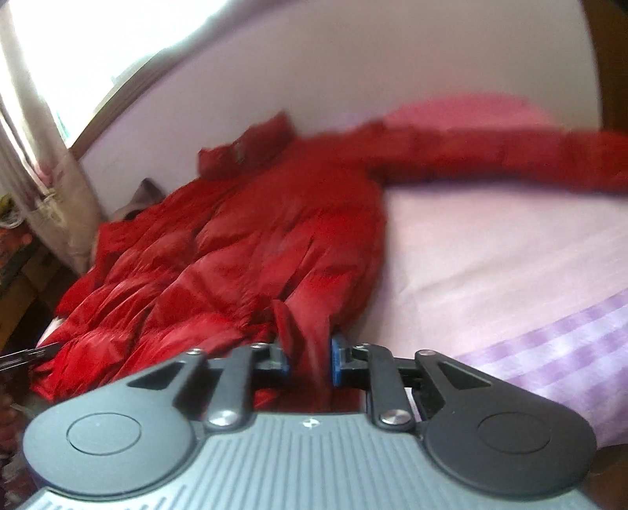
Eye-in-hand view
Which one's further back, the spot at (413, 159) or the spot at (444, 207)?
=> the spot at (413, 159)
Is the spot at (192, 374) in front of the spot at (313, 110), as seen from the camera?
=> yes
Ranking the spot at (424, 77) and the spot at (520, 257) by distance from the camera, which comes out farther?
=> the spot at (424, 77)
